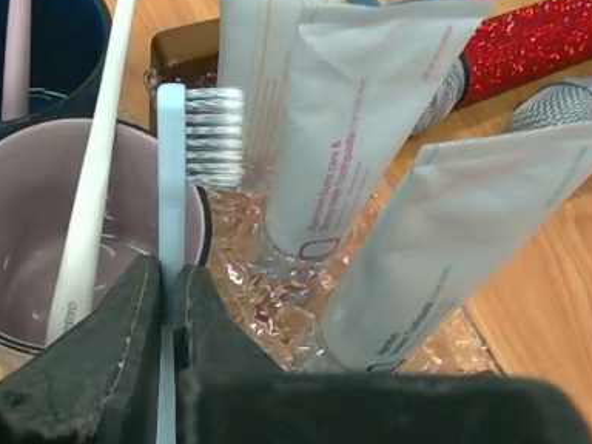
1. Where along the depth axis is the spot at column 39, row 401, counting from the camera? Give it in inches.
2.8
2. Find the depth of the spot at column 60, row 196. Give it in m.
0.241
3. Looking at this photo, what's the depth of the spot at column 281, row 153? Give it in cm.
20.9
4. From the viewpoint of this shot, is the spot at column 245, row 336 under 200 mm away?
yes
